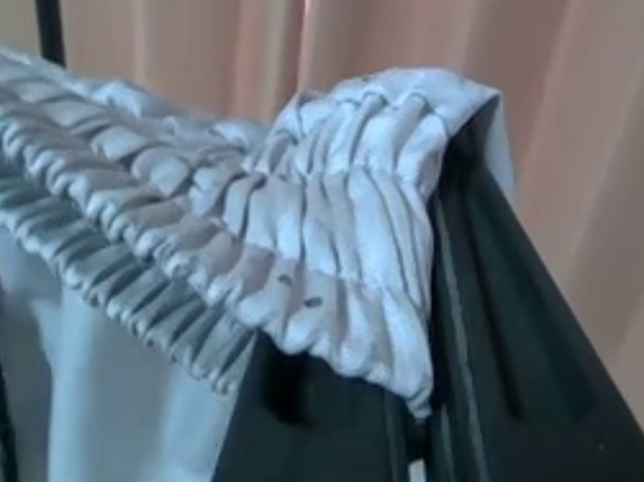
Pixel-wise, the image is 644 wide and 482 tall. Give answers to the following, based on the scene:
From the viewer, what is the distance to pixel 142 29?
1093 mm

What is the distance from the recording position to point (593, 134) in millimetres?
850

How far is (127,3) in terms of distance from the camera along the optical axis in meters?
1.07

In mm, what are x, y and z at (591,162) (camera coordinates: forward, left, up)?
(871, -289, 83)

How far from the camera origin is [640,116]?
82.2 centimetres

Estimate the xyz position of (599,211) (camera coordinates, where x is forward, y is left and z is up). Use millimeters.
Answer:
(912, -310, 33)

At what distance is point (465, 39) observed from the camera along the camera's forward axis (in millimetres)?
864

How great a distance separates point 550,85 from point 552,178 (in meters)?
0.11

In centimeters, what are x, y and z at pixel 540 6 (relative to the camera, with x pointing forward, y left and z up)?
(81.0, -22.0, 23.5)

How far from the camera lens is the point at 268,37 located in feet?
3.20

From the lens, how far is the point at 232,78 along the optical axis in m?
1.06

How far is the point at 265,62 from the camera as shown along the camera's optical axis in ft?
3.29

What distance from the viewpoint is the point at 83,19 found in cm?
113.6
